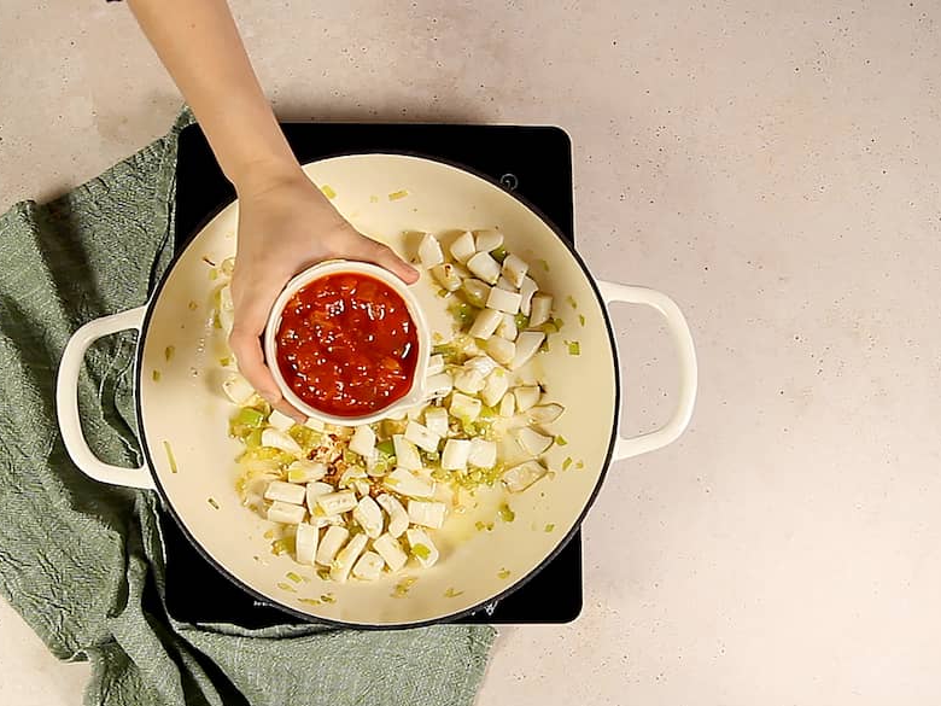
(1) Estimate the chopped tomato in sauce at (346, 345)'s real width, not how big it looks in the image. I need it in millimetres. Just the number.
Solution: 83
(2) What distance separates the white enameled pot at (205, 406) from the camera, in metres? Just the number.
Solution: 1.083
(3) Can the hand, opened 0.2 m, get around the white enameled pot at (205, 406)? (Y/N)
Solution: N
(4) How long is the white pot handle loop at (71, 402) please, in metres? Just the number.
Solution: 0.099
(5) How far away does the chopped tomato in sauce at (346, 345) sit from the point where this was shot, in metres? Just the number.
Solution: 0.948
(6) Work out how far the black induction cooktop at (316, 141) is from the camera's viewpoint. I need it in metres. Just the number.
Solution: 1.140
